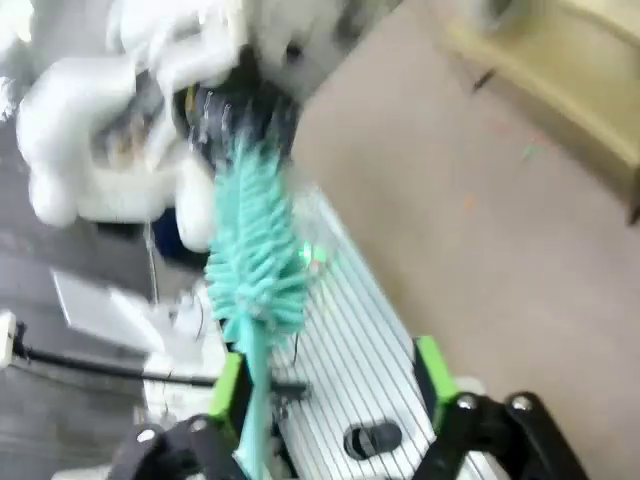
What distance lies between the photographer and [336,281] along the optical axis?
847 millimetres

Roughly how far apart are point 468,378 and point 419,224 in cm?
31.0

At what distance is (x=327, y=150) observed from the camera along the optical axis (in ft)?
3.257

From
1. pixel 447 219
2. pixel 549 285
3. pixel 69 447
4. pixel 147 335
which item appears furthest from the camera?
pixel 69 447

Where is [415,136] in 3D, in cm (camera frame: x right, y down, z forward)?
(22.5, -25.4, 76.2)

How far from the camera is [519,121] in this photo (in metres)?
0.560

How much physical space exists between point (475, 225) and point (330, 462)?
559mm

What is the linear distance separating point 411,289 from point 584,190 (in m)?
0.360

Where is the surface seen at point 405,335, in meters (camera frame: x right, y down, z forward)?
(0.172, 0.158, 0.657)

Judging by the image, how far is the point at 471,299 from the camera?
1.858 feet

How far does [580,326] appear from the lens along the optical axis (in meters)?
0.410

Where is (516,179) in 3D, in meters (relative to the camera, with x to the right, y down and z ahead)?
(0.346, -0.122, 0.550)

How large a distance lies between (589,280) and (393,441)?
0.415 m

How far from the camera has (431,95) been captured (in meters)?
0.750

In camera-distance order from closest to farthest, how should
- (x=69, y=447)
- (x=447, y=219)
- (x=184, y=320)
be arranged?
(x=447, y=219) < (x=184, y=320) < (x=69, y=447)

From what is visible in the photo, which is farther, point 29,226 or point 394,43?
point 29,226

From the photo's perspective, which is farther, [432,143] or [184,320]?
[184,320]

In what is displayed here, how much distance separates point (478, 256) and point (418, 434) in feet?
1.059

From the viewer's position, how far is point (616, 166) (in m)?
0.404

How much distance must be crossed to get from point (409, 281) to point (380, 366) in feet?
0.580

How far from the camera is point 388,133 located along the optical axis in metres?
0.829

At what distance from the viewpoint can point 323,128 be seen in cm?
103.8
